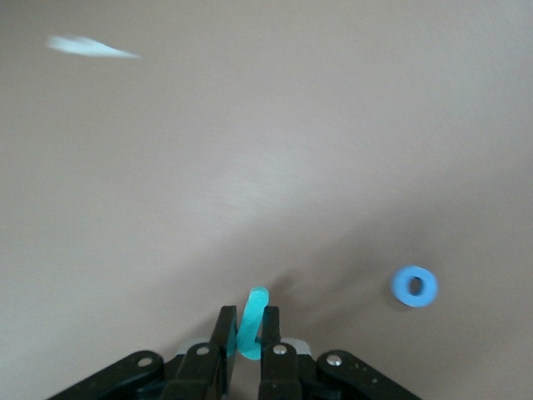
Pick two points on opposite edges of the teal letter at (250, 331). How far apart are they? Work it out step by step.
Real size ≈ 3.2 cm
Endpoints: (246, 357), (257, 286)
Size in pixels = √((257 - 246)² + (357 - 286)²) = 72 px
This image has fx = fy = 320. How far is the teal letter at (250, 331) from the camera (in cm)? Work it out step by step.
Distance from the camera = focal length × real size / size in pixels = 320 × 3.2 / 72 = 14.2 cm
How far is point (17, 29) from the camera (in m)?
0.218
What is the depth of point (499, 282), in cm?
19.9
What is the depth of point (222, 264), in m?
0.206
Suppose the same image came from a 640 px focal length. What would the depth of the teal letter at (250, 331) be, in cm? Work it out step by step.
Distance from the camera = focal length × real size / size in pixels = 640 × 3.2 / 72 = 28.4 cm
